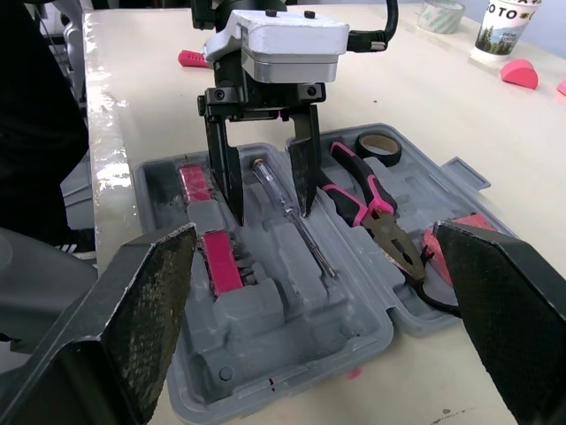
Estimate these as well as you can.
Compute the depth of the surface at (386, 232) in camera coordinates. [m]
0.243 metres
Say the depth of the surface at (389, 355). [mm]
195 millimetres
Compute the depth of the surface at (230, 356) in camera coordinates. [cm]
18.5 centimetres
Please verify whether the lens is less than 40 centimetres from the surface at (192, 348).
yep
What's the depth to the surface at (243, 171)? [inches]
11.5 inches
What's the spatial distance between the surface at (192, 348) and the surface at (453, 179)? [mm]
238 millimetres
